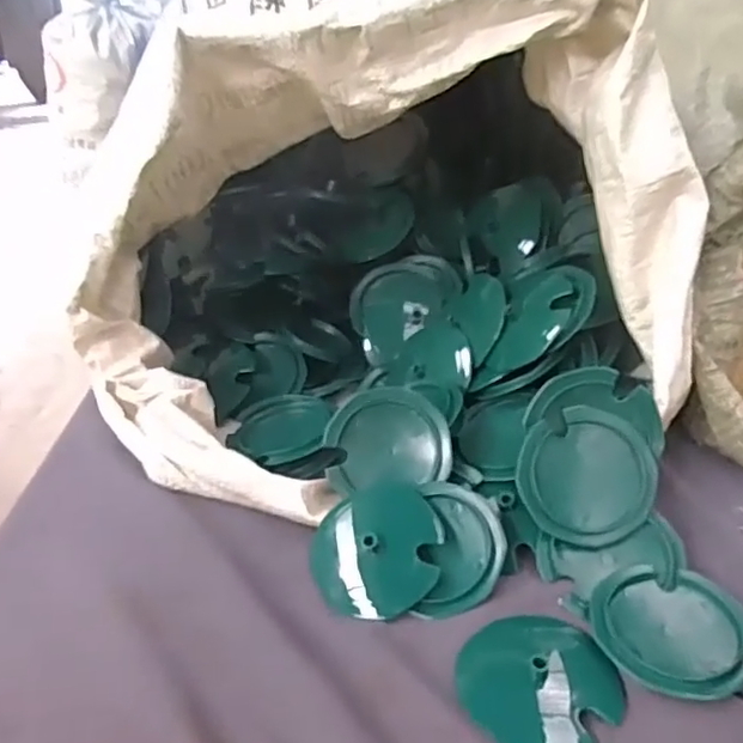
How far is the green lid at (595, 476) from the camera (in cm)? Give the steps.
Edges: (515, 478), (657, 478)
True size ≈ 8.1 cm
Size in pixels = 657 − 515 = 142 px
Focal length ≈ 710 px
Depth = focal length × true size / size in pixels = 710 × 8.1 / 142 = 40.5 cm
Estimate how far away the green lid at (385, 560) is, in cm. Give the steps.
Edges: (386, 482), (386, 620)
True size ≈ 7.9 cm
Size in pixels = 620 − 482 = 138 px
Depth = focal length × true size / size in pixels = 710 × 7.9 / 138 = 40.6 cm
